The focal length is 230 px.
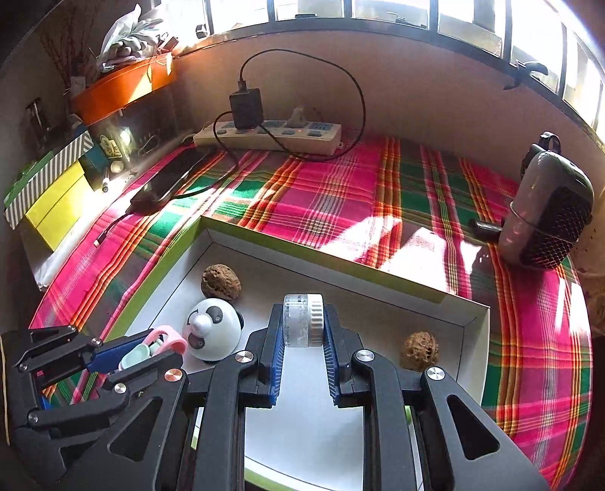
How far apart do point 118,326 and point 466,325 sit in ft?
0.861

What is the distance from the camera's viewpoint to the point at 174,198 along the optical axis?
26.9 centimetres

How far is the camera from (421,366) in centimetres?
11.5

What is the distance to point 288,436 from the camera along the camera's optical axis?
0.112 meters

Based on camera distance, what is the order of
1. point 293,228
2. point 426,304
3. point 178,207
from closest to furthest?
point 426,304
point 293,228
point 178,207

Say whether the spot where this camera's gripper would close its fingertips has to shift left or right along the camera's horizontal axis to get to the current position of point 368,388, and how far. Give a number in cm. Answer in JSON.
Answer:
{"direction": "right", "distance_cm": 2.1}

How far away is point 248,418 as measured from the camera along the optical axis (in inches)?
4.70

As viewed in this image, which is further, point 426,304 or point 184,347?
point 426,304

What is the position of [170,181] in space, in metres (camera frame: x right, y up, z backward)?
(-0.183, 0.101, -0.278)

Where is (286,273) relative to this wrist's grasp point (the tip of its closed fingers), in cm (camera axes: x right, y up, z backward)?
(-1.2, 2.0, -5.7)

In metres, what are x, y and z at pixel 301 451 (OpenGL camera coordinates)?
(0.000, -0.122, -0.105)

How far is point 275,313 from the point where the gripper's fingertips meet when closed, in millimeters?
27

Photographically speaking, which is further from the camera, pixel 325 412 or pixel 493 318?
pixel 493 318

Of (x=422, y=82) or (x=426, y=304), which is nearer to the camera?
(x=426, y=304)

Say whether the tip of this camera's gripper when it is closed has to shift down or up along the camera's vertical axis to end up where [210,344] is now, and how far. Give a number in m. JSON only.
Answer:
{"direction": "down", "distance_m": 0.023}

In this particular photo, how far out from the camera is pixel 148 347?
0.366 feet

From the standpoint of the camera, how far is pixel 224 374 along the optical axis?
2.66 inches

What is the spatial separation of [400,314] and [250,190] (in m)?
0.209

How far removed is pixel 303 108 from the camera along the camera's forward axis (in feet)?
1.064

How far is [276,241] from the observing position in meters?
0.168

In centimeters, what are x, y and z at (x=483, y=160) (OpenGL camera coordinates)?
(34.0, 17.3, -30.9)

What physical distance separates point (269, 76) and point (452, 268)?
16.94 inches

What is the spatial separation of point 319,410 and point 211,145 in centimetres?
39.8

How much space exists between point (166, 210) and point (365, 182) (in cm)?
25.2

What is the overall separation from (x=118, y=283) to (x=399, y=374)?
0.850 feet

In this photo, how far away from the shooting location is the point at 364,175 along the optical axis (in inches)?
10.93

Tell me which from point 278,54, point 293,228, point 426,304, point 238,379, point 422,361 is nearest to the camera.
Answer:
point 238,379
